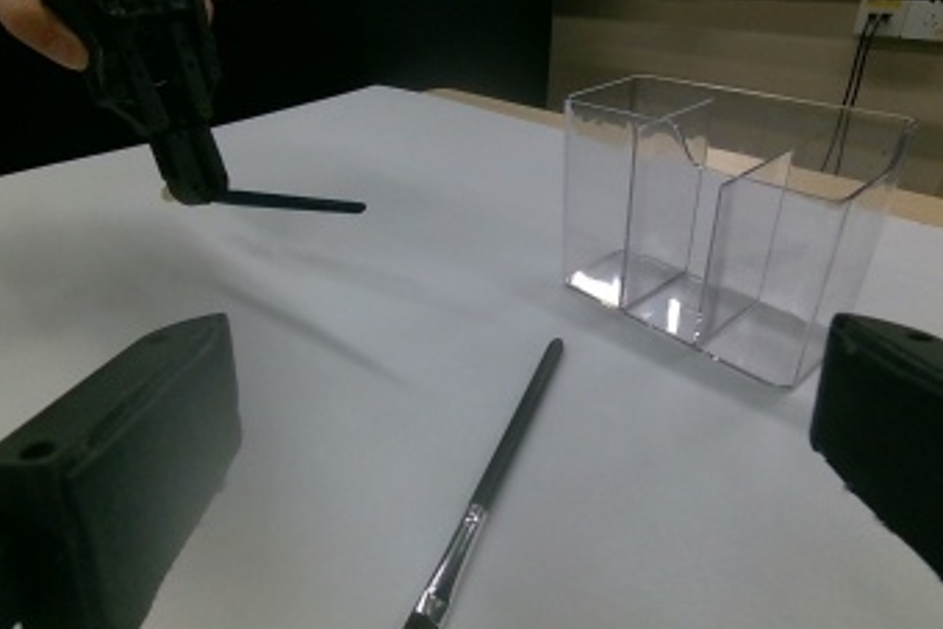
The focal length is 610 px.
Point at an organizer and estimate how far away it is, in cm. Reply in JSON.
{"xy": [730, 181], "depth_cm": 22.3}
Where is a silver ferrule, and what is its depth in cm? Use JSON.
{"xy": [445, 566], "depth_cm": 18.5}
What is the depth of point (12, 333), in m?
0.316
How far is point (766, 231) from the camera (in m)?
0.222
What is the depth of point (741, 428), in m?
0.231
